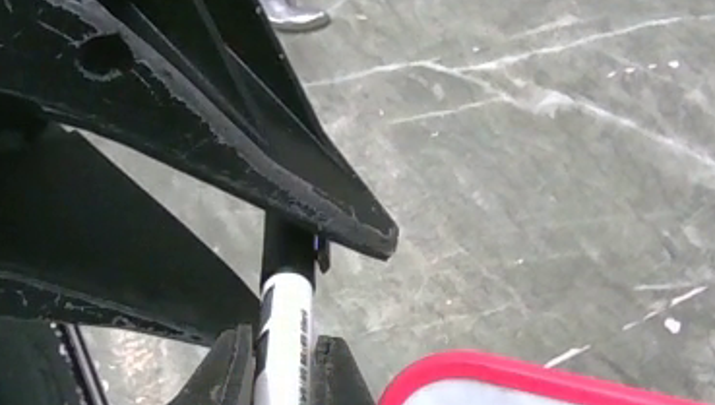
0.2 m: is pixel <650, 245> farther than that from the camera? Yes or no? yes
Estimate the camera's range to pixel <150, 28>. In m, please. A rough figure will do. 0.15 m
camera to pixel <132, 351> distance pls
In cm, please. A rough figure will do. 41 cm
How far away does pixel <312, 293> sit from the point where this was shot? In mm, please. 158 mm
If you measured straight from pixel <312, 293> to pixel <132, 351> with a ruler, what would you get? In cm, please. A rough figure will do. 28 cm
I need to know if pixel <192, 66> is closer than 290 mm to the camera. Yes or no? yes
